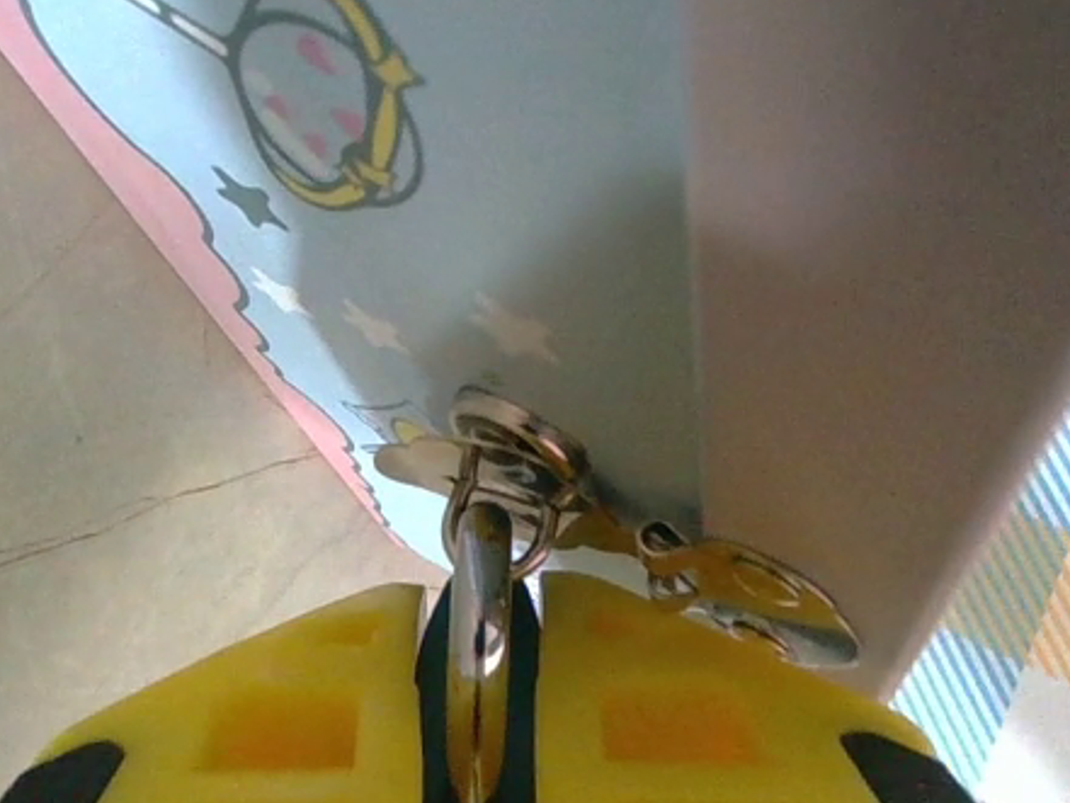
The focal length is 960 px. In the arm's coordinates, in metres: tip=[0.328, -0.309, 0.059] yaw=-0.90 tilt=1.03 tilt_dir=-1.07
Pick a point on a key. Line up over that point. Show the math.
Key: pixel (760, 590)
Where the gripper would land: (186, 484)
Gap right in the picture ≈ 0.008 m
Gap up in the picture ≈ 0.014 m, after correcting for the viewing angle (in raw pixels, the point is below the landing spot)
Picture right, in the arm's axes = (cos(yaw), sin(yaw)) = (cos(-0.90), sin(-0.90)) = (0.622, -0.783)
Picture up, in the arm's axes = (-sin(yaw), cos(yaw)) = (0.783, 0.622)
Move = gap right × picture right + gap up × picture up = 0.008 × (0.622, -0.783) + 0.014 × (0.783, 0.622) = (0.016, 0.002) m
New position = tip + move = (0.328, -0.309) + (0.016, 0.002) = (0.344, -0.307) m
Distance to move = √(0.016² + 0.002²) = 0.016 m
Lined up before moving (within 0.02 m)? 0.016 < 0.02, so yes
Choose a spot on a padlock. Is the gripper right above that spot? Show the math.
Padlock: pixel (481, 622)
Where the gripper would land: (186, 484)
Gap right in the picture ≈ -0.008 m, after correcting for the viewing angle (in raw pixels, the point is right of the landing spot)
Gap up in the picture ≈ 0.017 m, after correcting for the viewing angle (in raw pixels, the point is below the landing spot)
Picture right, in the arm's axes = (cos(yaw), sin(yaw)) = (cos(-0.90), sin(-0.90)) = (0.622, -0.783)
Picture up, in the arm's axes = (-sin(yaw), cos(yaw)) = (0.783, 0.622)
Move = gap right × picture right + gap up × picture up = -0.008 × (0.622, -0.783) + 0.017 × (0.783, 0.622) = (0.008, 0.017) m
New position = tip + move = (0.328, -0.309) + (0.008, 0.017) = (0.336, -0.292) m
Distance to move = √(0.008² + 0.017²) = 0.019 m
Lined up (within 0.02 m)? 0.019 < 0.02, so yes
